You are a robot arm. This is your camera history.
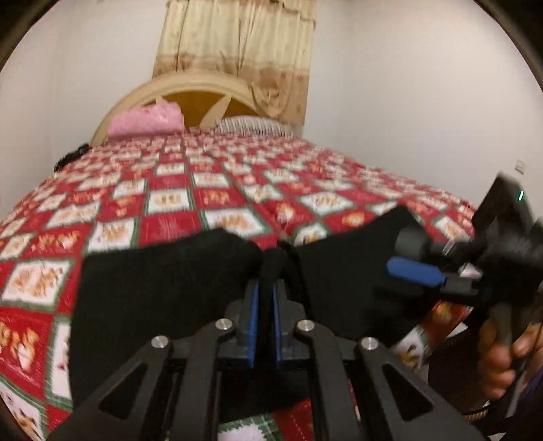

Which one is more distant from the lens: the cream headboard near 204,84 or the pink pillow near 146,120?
The cream headboard.

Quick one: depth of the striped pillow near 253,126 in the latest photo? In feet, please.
About 4.8 feet.

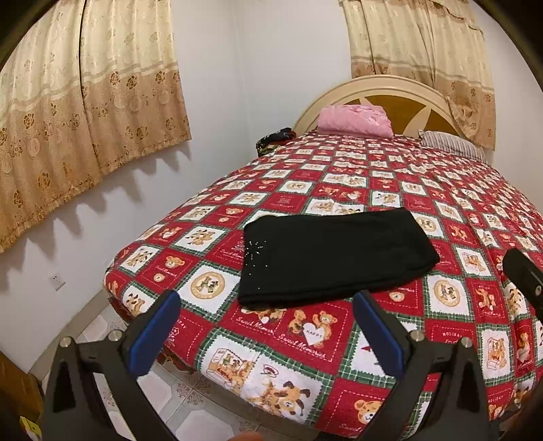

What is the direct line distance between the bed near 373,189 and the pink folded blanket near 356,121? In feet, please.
About 3.4 feet.

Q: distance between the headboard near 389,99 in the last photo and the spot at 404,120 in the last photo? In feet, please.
About 0.7 feet.

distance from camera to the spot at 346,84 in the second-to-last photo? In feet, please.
About 5.5 feet.

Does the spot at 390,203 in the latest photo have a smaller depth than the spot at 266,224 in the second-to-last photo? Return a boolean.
False

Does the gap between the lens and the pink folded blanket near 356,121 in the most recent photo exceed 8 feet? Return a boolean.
False

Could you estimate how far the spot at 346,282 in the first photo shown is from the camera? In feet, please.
About 0.6 feet.

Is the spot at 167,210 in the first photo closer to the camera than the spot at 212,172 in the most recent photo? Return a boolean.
True

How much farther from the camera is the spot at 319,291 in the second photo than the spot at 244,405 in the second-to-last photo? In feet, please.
0.5 feet.

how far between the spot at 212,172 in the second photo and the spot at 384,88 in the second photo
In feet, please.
About 5.4 feet.

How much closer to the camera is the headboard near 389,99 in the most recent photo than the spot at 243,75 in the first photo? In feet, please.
0.8 feet.

